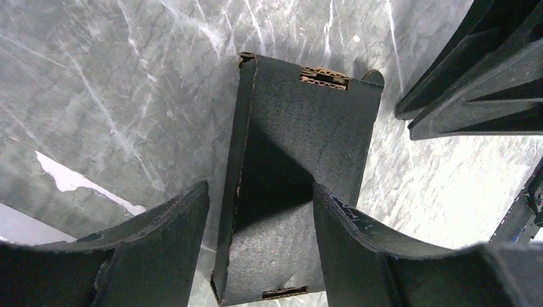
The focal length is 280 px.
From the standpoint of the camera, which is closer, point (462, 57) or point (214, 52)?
point (214, 52)

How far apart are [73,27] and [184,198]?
8.3 centimetres

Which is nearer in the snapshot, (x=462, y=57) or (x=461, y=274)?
(x=461, y=274)

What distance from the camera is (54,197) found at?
0.12 meters

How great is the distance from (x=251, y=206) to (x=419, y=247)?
0.08 metres

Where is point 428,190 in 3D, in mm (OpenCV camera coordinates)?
(151, 34, 262)

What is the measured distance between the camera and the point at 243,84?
0.454 feet

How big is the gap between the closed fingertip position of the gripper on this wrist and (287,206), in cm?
1.8

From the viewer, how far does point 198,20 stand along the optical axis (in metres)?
0.13

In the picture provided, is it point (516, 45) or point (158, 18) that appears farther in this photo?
point (516, 45)

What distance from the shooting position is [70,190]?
12.4 centimetres

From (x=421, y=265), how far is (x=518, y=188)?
0.45 meters

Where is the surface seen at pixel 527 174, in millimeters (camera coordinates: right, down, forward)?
(347, 26, 369)

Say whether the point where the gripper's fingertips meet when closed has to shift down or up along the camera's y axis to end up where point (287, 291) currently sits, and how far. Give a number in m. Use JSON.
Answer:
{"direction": "down", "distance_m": 0.062}

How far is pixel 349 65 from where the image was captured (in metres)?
0.18

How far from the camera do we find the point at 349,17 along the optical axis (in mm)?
173

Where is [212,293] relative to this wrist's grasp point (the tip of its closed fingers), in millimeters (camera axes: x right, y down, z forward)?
(-30, 70, 24)

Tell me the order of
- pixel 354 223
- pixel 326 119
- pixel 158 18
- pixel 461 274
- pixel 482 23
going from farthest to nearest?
pixel 482 23 > pixel 326 119 > pixel 158 18 > pixel 354 223 > pixel 461 274

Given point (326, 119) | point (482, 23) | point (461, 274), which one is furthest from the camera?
point (482, 23)

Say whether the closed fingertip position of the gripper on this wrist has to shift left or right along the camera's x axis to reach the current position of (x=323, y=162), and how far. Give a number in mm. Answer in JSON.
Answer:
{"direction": "right", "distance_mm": 34}

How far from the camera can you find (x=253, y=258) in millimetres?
146

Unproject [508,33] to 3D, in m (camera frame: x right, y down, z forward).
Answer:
(0.146, -0.075, 0.168)

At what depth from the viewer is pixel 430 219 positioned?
10.92 inches

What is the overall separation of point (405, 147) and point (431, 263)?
8.21 inches

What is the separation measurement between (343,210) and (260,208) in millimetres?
48

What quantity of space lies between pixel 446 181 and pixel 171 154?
0.26 meters

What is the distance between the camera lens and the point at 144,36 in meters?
0.12
